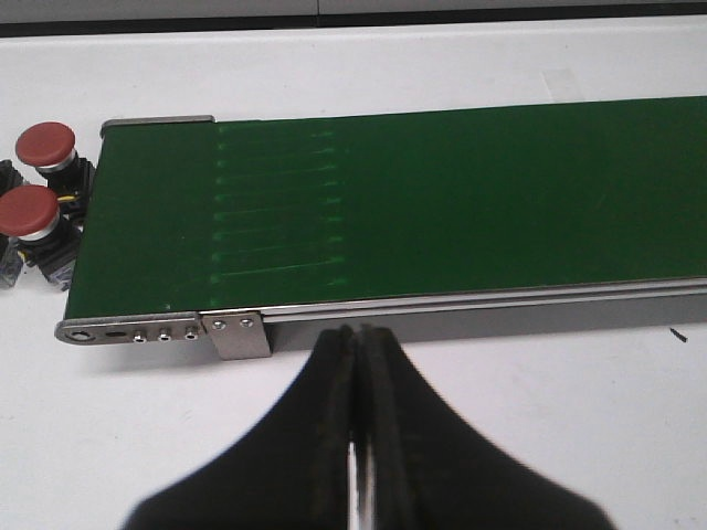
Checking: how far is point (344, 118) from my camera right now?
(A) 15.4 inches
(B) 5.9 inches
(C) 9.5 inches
(A)
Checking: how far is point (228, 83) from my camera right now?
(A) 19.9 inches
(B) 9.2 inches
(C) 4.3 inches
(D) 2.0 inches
(A)
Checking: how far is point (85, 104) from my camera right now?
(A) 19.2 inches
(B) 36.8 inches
(A)
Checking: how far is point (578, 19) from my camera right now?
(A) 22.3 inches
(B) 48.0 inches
(A)
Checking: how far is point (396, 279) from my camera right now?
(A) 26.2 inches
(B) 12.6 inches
(B)
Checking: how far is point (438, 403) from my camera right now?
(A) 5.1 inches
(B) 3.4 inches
(B)
